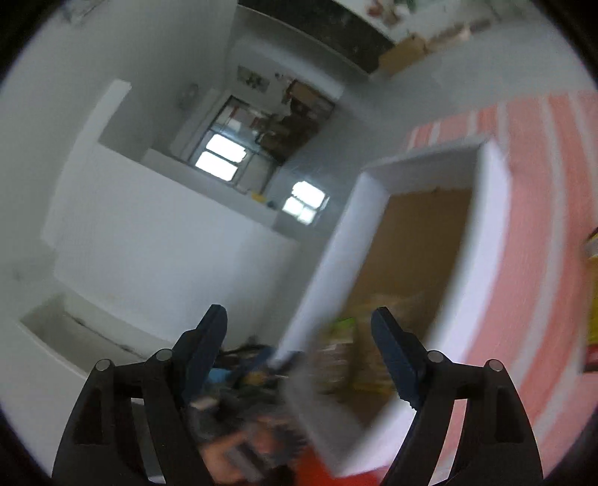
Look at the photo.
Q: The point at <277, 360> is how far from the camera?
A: The z-distance from the camera to the point at <277, 360> is 1.4 ft.
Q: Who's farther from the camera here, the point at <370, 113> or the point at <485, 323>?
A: Given the point at <370, 113> and the point at <485, 323>, the farther one from the lens is the point at <370, 113>.
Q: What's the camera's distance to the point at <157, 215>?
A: The distance between the lens and the point at <157, 215> is 6.1 ft.
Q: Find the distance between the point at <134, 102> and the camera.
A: The point at <134, 102> appears at a camera distance of 6.9 ft.
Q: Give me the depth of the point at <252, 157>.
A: The camera sees the point at <252, 157> at a depth of 14.3 ft.
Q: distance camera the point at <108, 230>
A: From the viewpoint of this photo, the point at <108, 230> is 5.4 ft away.
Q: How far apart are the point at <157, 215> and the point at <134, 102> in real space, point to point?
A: Taking depth into account, the point at <157, 215> and the point at <134, 102> are 6.3 ft apart.
